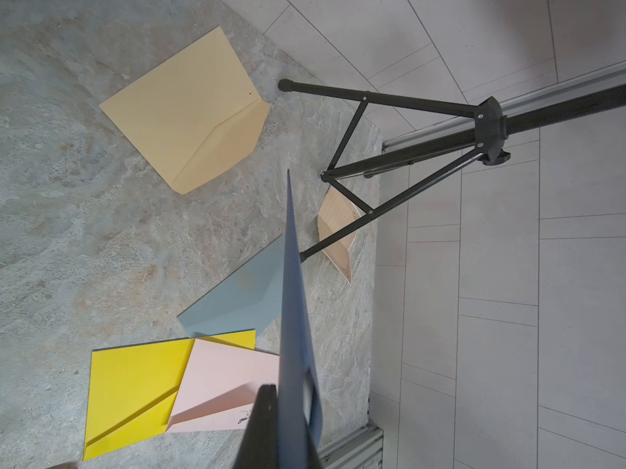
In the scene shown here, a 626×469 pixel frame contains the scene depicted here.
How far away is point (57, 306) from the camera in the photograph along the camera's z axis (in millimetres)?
232

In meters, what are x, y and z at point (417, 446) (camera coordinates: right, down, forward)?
(0.248, 0.480, 0.645)

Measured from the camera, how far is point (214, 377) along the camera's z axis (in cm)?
34.8

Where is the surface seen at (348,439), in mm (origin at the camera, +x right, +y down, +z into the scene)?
(81, 449, 606)

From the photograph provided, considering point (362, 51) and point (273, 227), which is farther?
point (362, 51)

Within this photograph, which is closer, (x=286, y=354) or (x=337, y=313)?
(x=286, y=354)

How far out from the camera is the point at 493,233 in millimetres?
617

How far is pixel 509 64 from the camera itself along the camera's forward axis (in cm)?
50.7

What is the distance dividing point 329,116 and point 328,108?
0.01 metres

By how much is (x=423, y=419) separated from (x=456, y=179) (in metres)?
0.54

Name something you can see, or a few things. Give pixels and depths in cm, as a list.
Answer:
- pink envelope [225, 382]: 36.1 cm

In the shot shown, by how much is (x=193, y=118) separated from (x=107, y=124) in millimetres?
105

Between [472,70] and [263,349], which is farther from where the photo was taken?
[472,70]

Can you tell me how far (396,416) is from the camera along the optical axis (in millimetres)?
685

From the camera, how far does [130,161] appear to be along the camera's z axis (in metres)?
0.29

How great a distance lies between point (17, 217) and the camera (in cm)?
21.3

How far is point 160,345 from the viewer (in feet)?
0.99

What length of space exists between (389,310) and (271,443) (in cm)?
71.9
